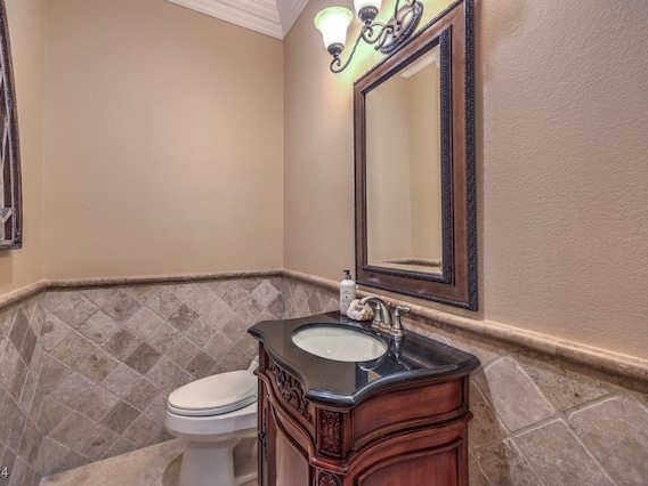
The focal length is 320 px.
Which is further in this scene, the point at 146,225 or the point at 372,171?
the point at 146,225

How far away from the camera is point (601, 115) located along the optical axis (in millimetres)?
711

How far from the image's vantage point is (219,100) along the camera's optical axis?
205 cm

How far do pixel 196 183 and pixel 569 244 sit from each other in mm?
1862

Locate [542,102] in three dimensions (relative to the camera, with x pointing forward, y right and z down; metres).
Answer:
(0.81, 0.53, -0.35)

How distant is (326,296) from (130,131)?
4.79ft

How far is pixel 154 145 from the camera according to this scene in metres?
1.85

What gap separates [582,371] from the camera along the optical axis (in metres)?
0.73

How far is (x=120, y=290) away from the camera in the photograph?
1.76 meters

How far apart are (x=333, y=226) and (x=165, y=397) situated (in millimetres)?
1439

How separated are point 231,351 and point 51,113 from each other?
5.50ft

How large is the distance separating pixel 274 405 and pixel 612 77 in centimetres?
122

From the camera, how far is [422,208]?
46.4 inches

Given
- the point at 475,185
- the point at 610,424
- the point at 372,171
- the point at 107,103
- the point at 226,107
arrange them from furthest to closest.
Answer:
the point at 226,107 → the point at 107,103 → the point at 372,171 → the point at 475,185 → the point at 610,424

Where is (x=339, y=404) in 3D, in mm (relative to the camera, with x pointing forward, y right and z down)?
(717, 33, 361)

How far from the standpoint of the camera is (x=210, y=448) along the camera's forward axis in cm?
152

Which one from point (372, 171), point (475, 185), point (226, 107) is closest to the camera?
point (475, 185)

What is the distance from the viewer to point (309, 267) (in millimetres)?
1910

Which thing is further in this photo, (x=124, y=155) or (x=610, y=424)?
(x=124, y=155)

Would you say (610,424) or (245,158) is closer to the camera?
(610,424)

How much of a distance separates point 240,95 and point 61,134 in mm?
1050

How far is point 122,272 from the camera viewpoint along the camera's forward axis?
1.77 metres

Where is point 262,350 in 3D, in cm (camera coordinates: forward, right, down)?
(123, -24, 42)
